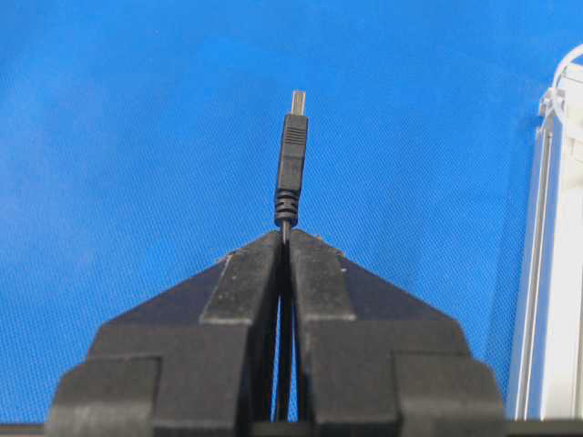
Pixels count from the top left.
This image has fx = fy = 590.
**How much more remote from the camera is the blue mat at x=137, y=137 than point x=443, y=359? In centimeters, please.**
Close to 20.9 centimeters.

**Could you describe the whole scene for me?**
A dark gripper reaches in from the bottom of the view, with a slim black cable-like piece ending in a metallic tip between its fingers. Behind it is a plain blue surface that fills most of the picture. Along the right side there is part of a pale object with a white cord-like piece near its top.

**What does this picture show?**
It shows a dark gripper holding a thin black cable-like piece with a metallic tip over a blue surface, with part of a pale object at the right.

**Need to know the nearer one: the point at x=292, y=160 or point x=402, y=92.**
The closer one is the point at x=292, y=160.

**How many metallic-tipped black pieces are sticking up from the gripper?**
There is one.

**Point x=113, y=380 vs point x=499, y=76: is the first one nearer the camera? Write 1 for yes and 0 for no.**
1

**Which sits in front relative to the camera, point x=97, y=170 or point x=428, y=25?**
Point x=97, y=170, it seems.

